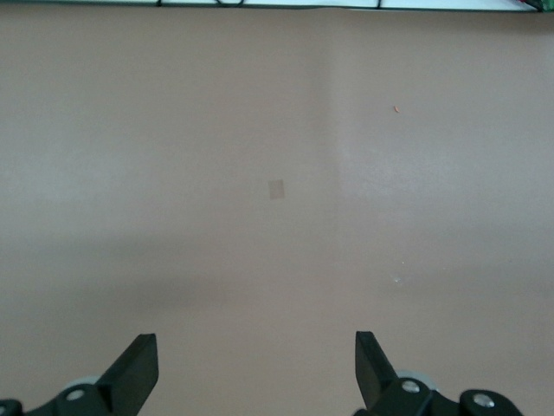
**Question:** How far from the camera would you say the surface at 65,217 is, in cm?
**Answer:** 51.5

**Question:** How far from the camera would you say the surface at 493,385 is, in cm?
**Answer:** 56.7

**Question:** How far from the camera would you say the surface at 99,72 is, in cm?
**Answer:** 50.7

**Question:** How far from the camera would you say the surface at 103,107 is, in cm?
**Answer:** 51.0

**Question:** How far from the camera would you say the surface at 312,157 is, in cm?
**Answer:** 53.1

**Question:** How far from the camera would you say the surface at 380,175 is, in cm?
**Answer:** 53.9

